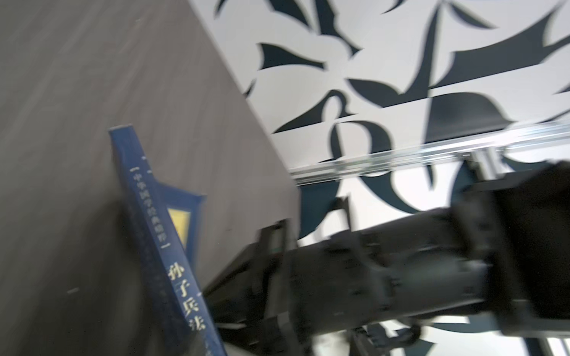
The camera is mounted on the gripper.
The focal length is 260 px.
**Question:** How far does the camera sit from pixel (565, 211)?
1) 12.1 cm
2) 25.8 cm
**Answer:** 1) 12.1 cm

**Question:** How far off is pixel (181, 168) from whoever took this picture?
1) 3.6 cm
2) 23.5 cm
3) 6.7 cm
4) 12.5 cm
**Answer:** 2) 23.5 cm

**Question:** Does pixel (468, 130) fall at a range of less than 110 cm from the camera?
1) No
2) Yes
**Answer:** 2) Yes

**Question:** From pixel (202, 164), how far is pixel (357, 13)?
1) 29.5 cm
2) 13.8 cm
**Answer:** 1) 29.5 cm

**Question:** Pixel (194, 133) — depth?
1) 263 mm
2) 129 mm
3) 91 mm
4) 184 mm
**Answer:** 1) 263 mm

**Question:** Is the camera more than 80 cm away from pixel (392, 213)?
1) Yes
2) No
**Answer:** 2) No

